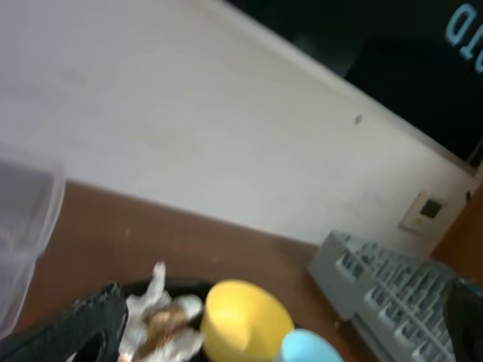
finger alignment to the yellow bowl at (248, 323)	5.4 cm left and 29.3 cm down
viewer distance to the yellow bowl	44.0 cm
